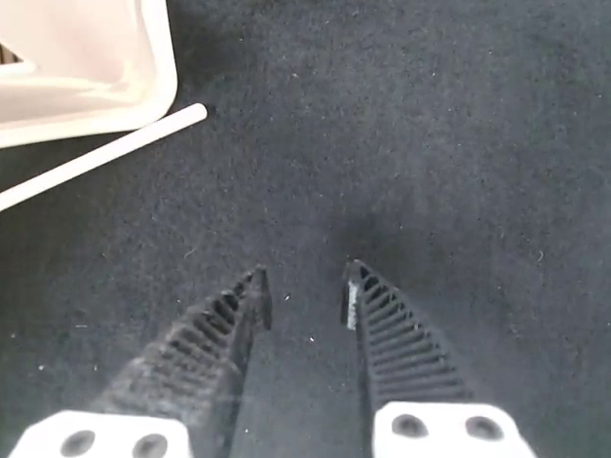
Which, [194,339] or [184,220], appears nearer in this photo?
[194,339]

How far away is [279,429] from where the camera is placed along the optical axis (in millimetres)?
173

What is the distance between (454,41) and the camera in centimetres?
17.9

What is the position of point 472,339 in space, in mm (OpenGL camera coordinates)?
(66, -44, -179)

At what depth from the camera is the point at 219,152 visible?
0.17 metres

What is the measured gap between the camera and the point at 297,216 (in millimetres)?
174

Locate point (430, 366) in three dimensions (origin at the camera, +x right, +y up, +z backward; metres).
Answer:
(0.026, -0.029, -0.093)

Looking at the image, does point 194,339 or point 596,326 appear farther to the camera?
point 596,326

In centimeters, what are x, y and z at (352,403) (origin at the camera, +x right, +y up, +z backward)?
(1.8, -6.9, -17.6)

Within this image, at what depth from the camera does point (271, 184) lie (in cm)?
17.4

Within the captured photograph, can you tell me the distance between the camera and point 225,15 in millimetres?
174

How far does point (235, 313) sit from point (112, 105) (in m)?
0.10

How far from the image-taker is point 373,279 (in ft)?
0.41

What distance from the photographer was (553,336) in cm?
18.0

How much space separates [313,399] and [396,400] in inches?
3.81

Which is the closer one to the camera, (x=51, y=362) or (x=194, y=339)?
(x=194, y=339)

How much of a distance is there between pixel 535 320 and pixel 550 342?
11 millimetres

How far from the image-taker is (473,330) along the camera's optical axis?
17.9cm

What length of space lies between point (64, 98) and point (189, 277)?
0.08 metres

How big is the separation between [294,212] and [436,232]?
0.06 metres

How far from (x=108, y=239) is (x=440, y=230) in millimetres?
130
